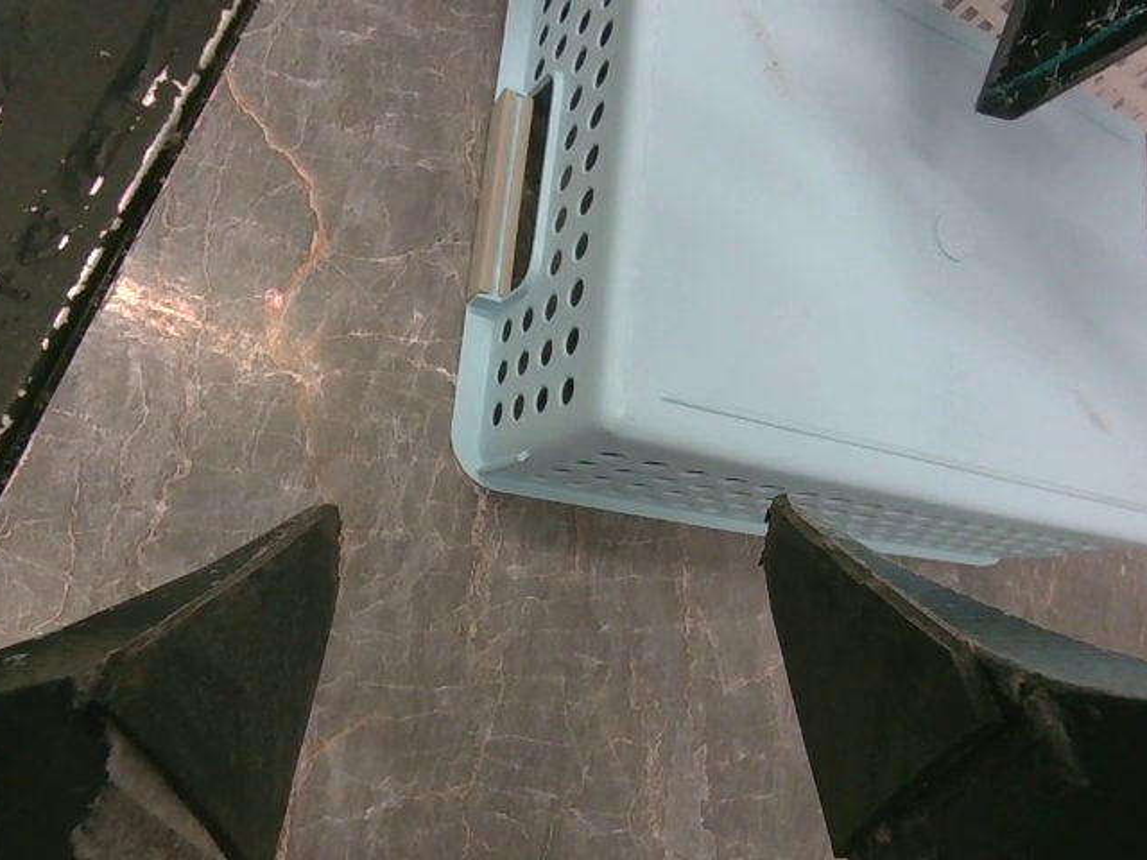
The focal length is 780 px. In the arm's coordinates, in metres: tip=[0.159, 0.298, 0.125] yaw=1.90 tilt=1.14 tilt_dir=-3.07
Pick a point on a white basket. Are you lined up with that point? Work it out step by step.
White basket: pixel (823, 314)
Going straight down, the gripper lands at: (382, 542)
Offset right in the picture: about 0.110 m
Offset up in the picture: about 0.069 m
Picture right, in the arm's axes = (cos(yaw), sin(yaw)) = (cos(1.90), sin(1.90)) = (-0.323, 0.946)
Picture up, in the arm's axes = (-sin(yaw), cos(yaw)) = (-0.946, -0.323)
Move = offset right * picture right + offset up * picture up = 0.110 * (-0.323, 0.946) + 0.069 * (-0.946, -0.323) = (-0.101, 0.082) m
New position = tip + move = (0.159, 0.298) + (-0.101, 0.082) = (0.058, 0.380) m
Length of the move = sqrt((-0.101)^2 + 0.082^2) = 0.130 m
Lined up (within 0.02 m)? 0.130 >= 0.02, so no
